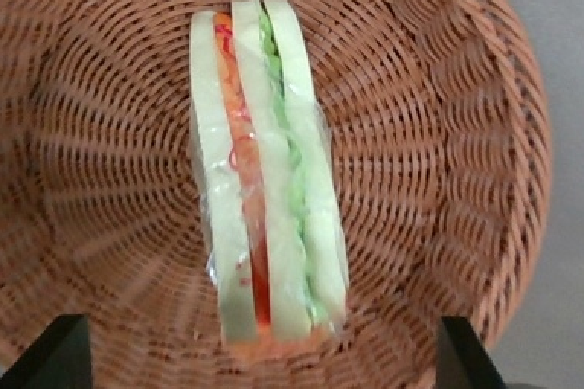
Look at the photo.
- Is moving up or moving down in the wrist cam view what aims the gripper at the wicker basket at (x=19, y=113)?
- Up.
